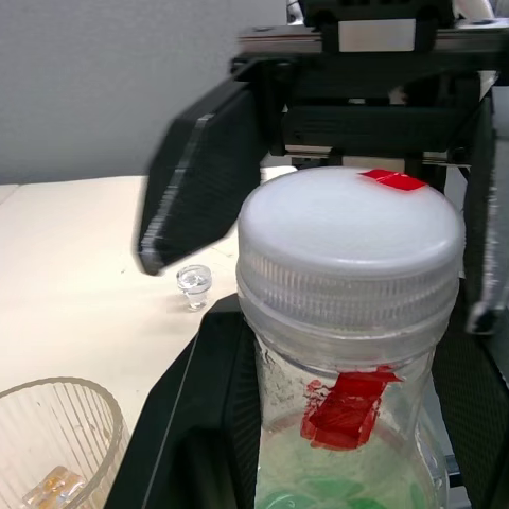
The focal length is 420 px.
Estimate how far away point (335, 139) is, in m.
0.12
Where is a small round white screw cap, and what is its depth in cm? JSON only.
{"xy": [349, 239], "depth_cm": 5.9}
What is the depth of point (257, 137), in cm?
11.0
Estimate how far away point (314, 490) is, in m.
0.08
